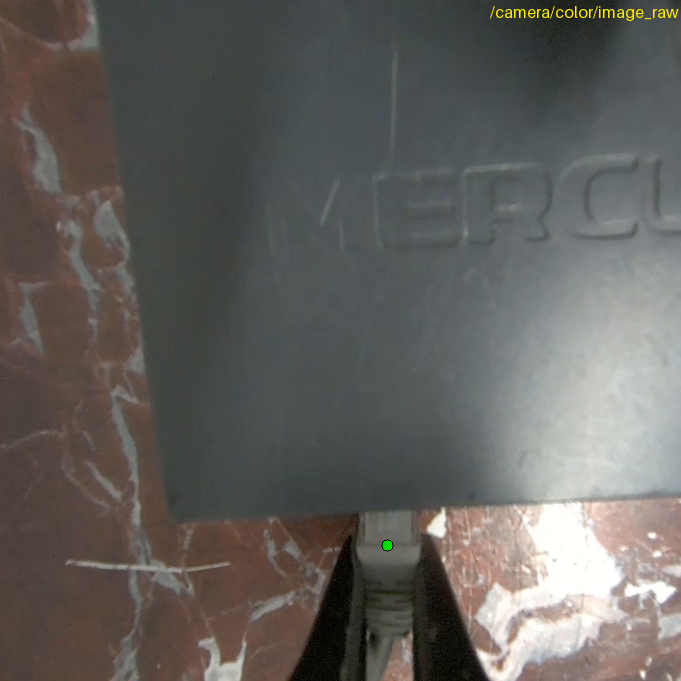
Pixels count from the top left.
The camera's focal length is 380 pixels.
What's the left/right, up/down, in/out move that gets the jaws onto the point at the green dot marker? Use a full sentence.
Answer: The TCP reaches the point at the green dot marker after a tool-frame translation of 0.0 cm to the left, 1.6 cm up and 0.8 cm back.
